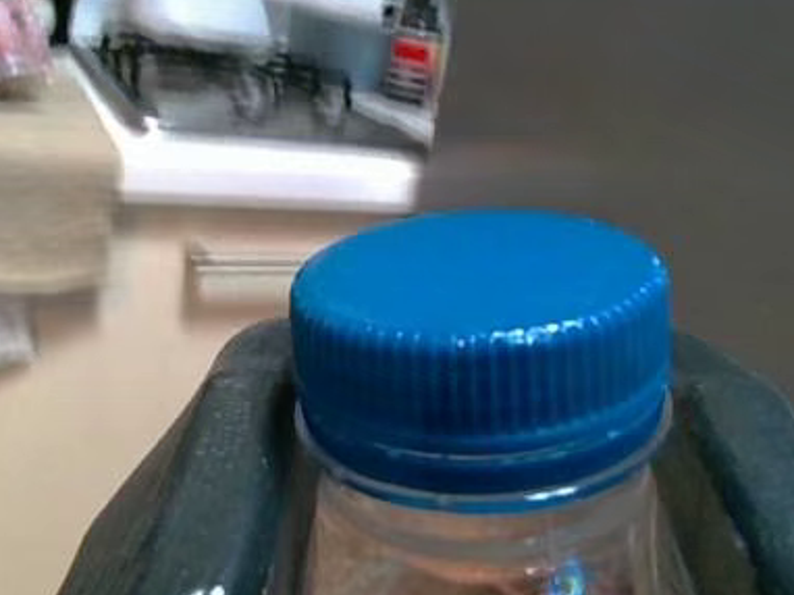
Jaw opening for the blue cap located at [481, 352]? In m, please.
About 0.030 m.
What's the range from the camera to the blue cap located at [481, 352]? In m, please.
I'd say 0.059 m.
